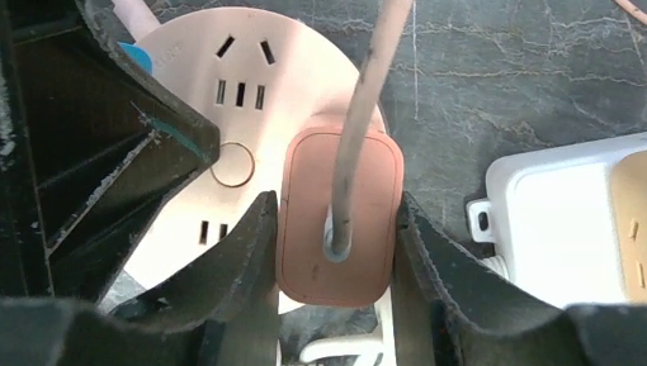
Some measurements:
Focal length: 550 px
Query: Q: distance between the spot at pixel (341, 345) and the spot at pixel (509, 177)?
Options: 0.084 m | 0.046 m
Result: 0.084 m
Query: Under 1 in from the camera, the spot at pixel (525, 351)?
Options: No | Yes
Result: No
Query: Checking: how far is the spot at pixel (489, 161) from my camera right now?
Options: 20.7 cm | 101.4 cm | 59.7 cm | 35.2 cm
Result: 20.7 cm
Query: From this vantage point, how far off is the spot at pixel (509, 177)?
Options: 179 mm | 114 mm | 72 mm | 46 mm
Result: 179 mm
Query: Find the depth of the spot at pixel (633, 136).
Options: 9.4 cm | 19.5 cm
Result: 19.5 cm
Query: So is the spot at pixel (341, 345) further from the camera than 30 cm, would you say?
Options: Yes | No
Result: No
